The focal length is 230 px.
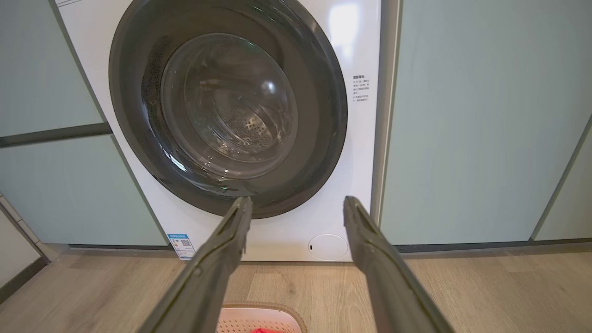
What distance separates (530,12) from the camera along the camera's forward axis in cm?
37.4

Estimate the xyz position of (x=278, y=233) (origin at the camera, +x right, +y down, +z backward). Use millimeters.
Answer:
(-44, 194, -640)

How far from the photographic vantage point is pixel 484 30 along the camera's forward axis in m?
0.396

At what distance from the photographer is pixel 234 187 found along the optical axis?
1.845 ft

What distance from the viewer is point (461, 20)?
0.392 metres

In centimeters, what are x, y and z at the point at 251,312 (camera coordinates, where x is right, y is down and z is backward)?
(-8.8, 30.4, -46.4)

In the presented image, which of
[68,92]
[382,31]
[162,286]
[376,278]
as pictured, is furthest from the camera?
[162,286]

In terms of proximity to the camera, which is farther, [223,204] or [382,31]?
[223,204]

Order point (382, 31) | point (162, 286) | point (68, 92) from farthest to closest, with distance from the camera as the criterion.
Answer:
point (162, 286)
point (68, 92)
point (382, 31)

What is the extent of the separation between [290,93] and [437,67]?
28.8cm

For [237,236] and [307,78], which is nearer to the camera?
[237,236]

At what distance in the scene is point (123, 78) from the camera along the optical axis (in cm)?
44.7

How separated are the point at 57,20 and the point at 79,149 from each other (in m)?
0.307

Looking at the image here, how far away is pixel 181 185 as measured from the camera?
0.564 meters

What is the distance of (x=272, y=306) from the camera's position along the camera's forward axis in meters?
0.458

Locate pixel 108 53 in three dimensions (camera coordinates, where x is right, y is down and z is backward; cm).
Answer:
(-38.0, -22.9, -45.4)

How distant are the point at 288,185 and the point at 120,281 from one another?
694 millimetres

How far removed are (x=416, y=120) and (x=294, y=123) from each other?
10.18 inches

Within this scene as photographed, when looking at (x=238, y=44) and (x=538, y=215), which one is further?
(x=538, y=215)

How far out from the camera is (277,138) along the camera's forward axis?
20.32 inches

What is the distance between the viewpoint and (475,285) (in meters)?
0.588

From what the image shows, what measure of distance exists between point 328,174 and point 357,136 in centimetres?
10.2

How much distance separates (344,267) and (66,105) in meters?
0.849
